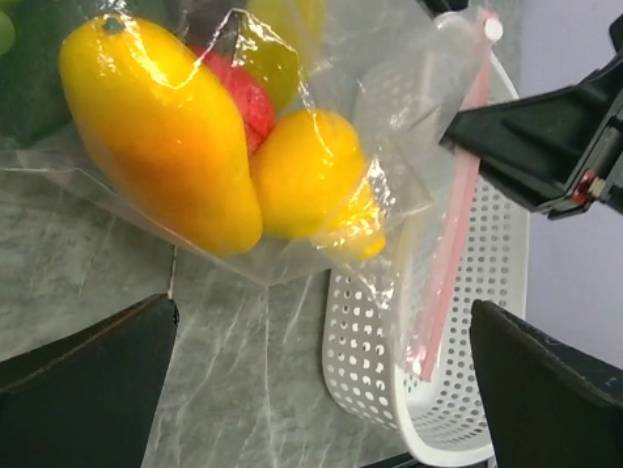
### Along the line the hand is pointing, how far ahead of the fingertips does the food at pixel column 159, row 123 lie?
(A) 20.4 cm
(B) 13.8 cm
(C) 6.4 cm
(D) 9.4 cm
(C) 6.4 cm

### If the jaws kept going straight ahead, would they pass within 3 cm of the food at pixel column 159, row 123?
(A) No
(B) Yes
(A) No

